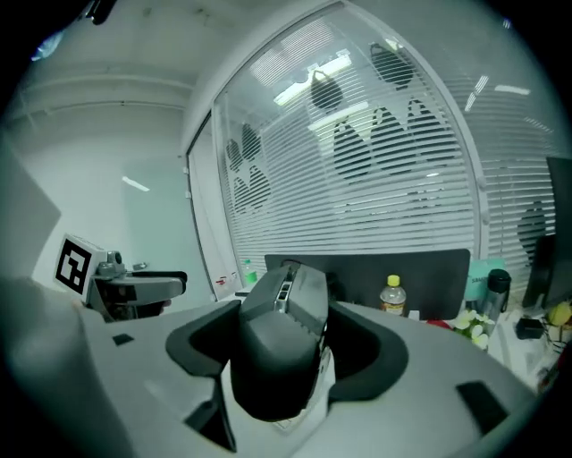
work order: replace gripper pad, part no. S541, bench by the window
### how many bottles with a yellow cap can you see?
there's one bottle with a yellow cap.

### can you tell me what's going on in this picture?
a gripper is holding a dark grey computer mouse in a room with a large window with blinds, and there's a cluttered desk off to the right.

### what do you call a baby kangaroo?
a joey

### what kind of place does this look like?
an indoor office or lab

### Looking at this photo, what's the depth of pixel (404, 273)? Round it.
31 centimeters

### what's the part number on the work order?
S541

